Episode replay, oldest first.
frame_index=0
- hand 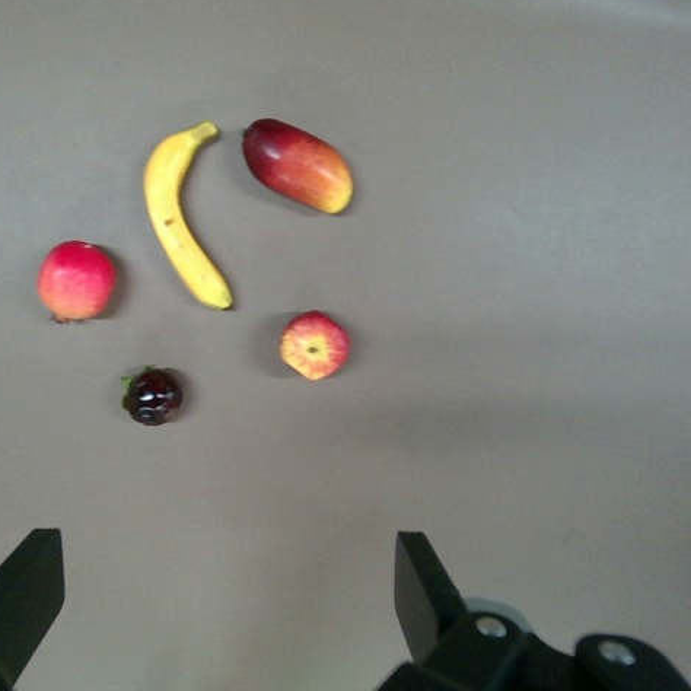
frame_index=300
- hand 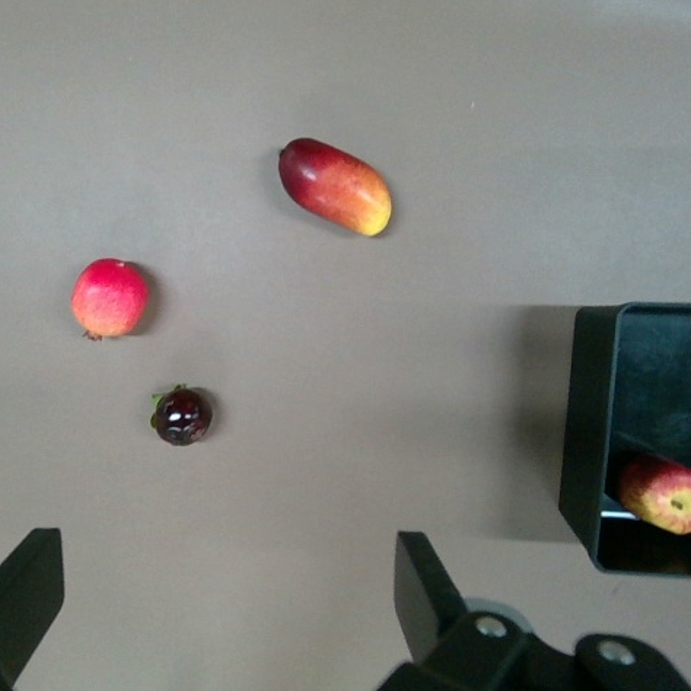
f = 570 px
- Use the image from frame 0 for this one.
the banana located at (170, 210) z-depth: 56.8 centimeters
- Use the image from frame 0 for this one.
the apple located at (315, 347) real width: 6.8 centimeters
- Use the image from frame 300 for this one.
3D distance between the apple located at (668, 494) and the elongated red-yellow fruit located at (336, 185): 41.6 centimeters
